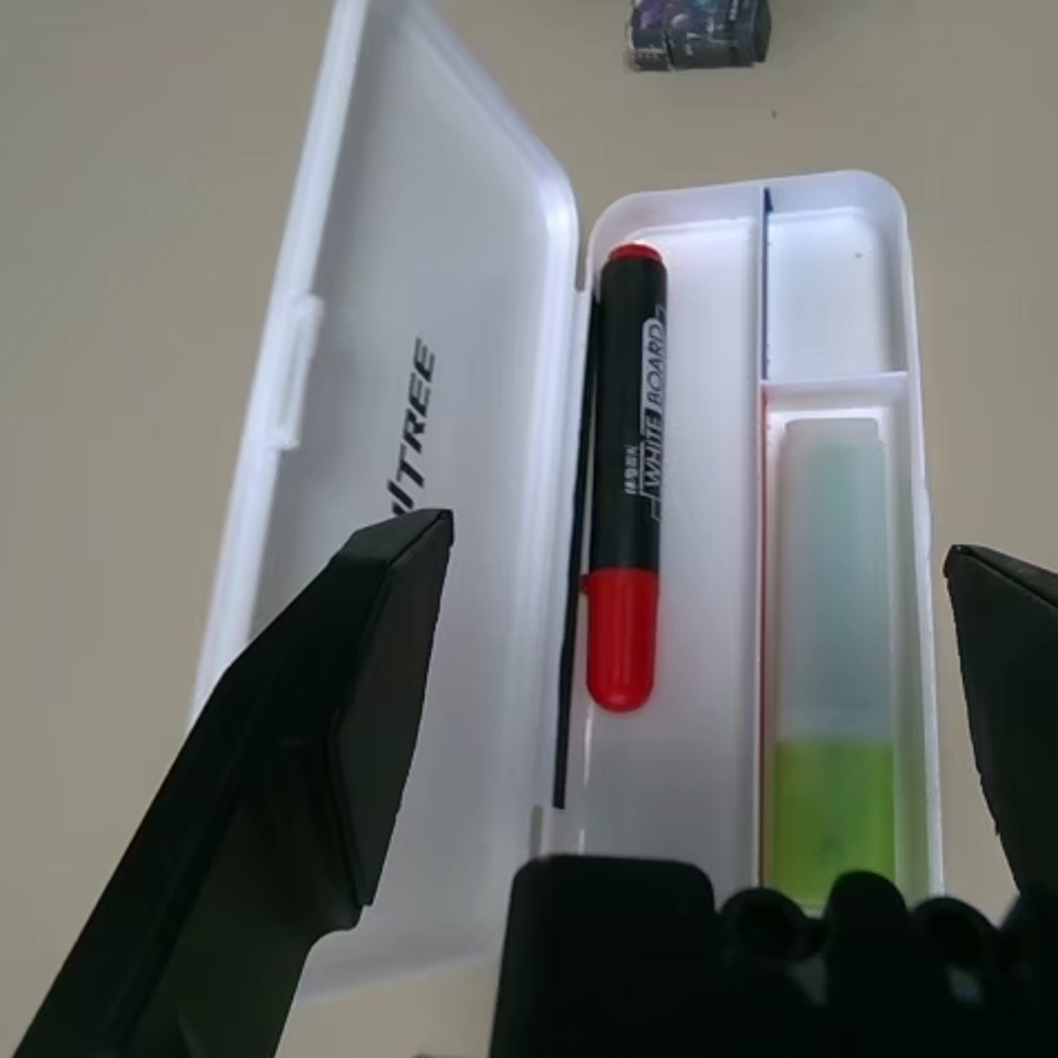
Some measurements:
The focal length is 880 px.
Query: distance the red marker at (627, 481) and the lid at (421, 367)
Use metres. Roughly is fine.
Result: 0.06 metres
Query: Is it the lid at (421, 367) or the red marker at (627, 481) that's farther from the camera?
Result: The red marker
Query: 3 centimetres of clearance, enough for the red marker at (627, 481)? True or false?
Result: True
